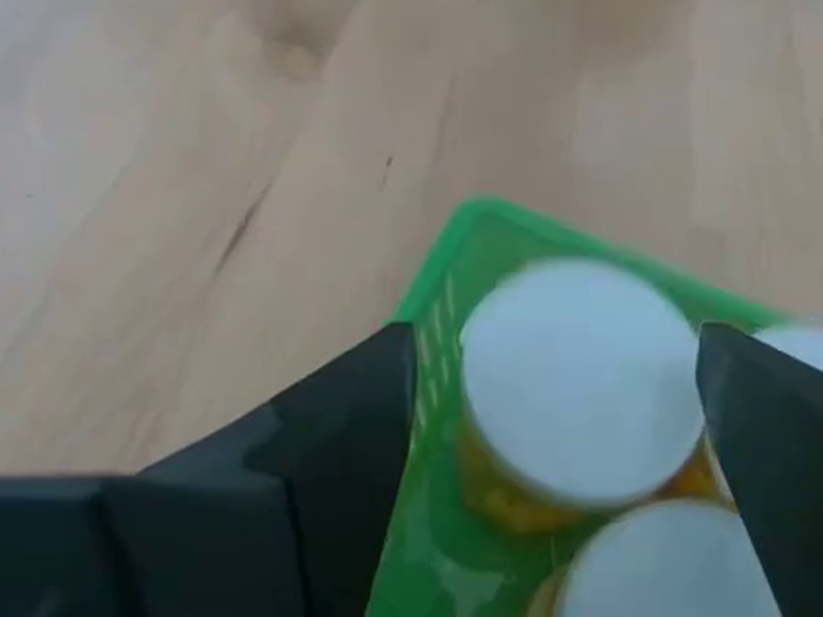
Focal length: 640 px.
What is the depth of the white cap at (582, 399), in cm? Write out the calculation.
Real size ≈ 4.6 cm
Edges: (572, 258), (591, 506)
Size in the image = √((591 − 572)² + (506 − 258)²) = 249 px
Depth = focal length × real size / size in the image = 640 × 4.6 / 249 = 11.8 cm
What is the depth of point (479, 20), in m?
0.26
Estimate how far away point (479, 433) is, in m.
0.11
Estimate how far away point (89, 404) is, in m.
0.16
